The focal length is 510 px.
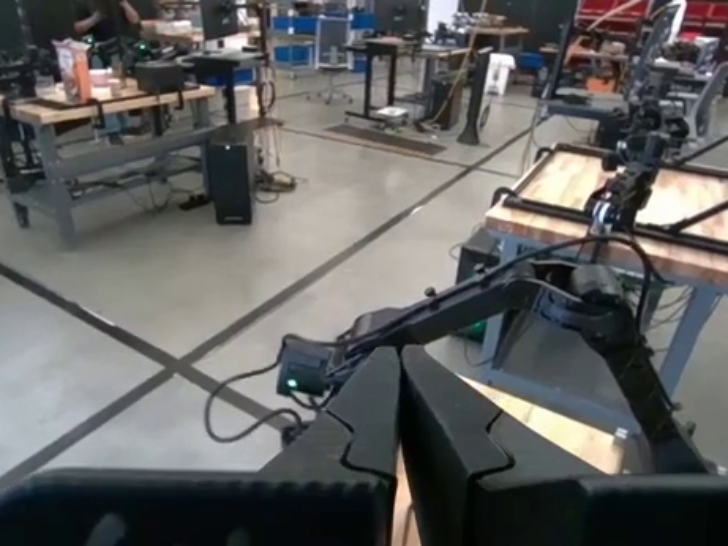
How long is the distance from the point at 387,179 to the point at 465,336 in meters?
2.54

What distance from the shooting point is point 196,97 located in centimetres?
362.2

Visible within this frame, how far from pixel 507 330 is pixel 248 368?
3.734 ft

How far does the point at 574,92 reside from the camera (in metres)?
3.28

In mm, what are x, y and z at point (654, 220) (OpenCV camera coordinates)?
(965, -175, 1709)

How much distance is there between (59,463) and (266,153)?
371.6cm

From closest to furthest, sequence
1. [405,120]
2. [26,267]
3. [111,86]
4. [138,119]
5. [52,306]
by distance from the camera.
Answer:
[52,306] → [26,267] → [111,86] → [138,119] → [405,120]

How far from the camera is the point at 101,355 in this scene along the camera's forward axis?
2302 mm

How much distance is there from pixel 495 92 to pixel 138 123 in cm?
419.1

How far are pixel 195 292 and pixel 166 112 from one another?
1586 mm

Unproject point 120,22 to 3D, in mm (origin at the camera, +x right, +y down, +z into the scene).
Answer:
(-1957, -2012, 4080)

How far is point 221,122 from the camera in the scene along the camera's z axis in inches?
166.75

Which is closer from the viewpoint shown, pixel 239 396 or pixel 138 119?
pixel 239 396

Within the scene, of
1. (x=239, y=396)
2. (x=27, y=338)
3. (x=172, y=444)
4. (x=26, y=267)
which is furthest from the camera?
(x=26, y=267)

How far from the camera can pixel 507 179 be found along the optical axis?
16.288 ft

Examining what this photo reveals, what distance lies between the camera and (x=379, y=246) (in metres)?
3.50

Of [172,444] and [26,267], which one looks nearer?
[172,444]

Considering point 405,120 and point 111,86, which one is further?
point 405,120

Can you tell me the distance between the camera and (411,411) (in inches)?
3.37

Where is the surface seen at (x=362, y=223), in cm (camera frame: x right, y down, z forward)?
(-1.4, -36.7, 381.5)

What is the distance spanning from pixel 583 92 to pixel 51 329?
11.033 feet

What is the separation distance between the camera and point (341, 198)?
4.24 metres

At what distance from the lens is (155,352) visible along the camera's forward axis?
2345 mm
